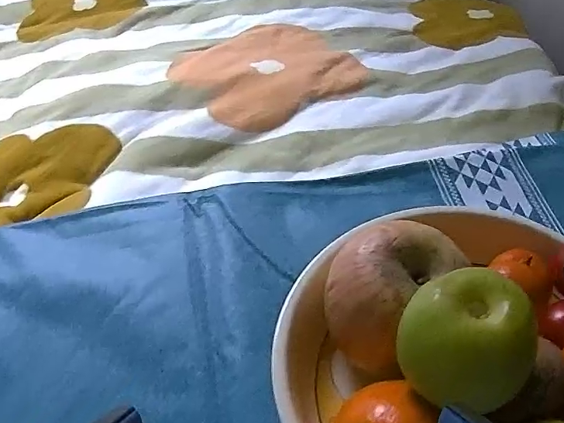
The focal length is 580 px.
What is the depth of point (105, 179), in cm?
66.5
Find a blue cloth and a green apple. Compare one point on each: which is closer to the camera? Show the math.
Blue cloth: at (53, 321), depth: about 31.2 cm
Green apple: at (467, 340), depth: about 19.2 cm
Compare the depths: 19.2 < 31.2
Answer: green apple
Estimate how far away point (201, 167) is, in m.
0.713
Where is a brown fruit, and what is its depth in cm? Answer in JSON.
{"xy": [545, 386], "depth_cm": 22.0}
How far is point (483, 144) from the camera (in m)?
0.712
